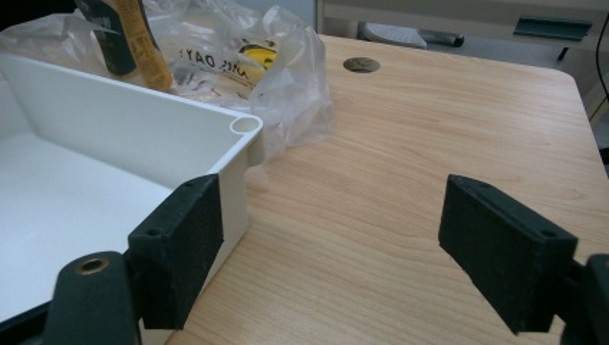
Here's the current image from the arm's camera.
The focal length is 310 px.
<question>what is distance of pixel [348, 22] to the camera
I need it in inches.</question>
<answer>69.1 in.</answer>
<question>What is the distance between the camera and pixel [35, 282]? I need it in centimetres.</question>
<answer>19.9 cm.</answer>
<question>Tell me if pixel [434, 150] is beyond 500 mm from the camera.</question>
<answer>No.</answer>
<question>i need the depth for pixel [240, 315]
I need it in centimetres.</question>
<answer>18.3 cm.</answer>
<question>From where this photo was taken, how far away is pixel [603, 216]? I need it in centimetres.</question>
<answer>22.8 cm.</answer>
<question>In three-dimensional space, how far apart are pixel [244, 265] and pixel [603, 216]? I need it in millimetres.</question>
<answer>262 mm.</answer>
